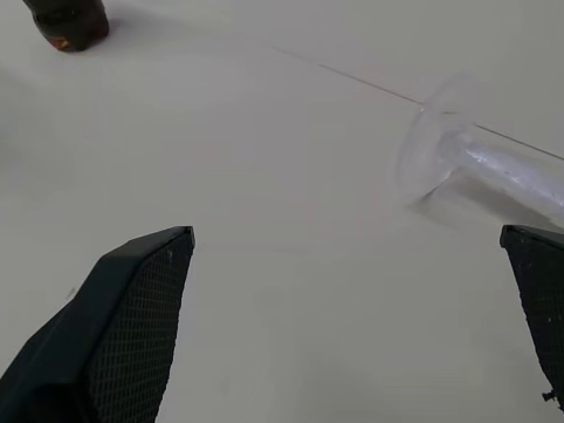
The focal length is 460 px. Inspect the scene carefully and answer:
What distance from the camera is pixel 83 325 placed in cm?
6.3

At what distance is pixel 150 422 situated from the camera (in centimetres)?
7.7

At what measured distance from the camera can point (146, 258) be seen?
0.254ft

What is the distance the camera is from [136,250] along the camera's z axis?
0.081 meters

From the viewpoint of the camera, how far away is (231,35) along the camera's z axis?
0.379m

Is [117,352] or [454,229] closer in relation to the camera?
[117,352]

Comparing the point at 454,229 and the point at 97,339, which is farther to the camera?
the point at 454,229

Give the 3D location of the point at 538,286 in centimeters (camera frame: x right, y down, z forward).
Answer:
(4.9, 1.4, 8.6)

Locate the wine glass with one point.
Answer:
(530, 185)

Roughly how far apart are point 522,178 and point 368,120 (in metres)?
0.098

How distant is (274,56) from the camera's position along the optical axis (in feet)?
1.150

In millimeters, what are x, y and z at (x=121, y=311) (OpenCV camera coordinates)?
(-23, 14, 66)

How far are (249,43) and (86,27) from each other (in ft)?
0.501

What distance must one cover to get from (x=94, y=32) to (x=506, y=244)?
0.413 metres

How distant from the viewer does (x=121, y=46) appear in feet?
1.324

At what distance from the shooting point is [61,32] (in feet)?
1.307
